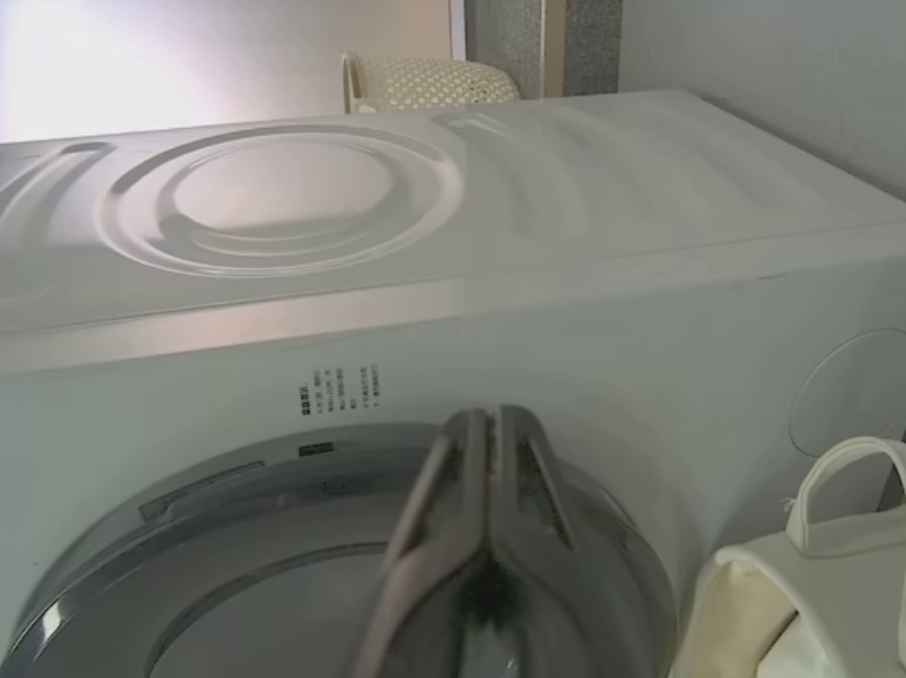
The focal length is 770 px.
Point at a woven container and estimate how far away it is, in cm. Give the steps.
Position in the image: (428, 82)
Opposite edges: (343, 83), (515, 83)
Apparent span = 515 − 343 = 172 px
Real span ≈ 25.1 cm
Depth = focal length × real span ÷ apparent span = 770 × 25.1 ÷ 172 = 112.4 cm
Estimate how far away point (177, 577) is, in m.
0.478
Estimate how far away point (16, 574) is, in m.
0.478
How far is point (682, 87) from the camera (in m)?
0.931
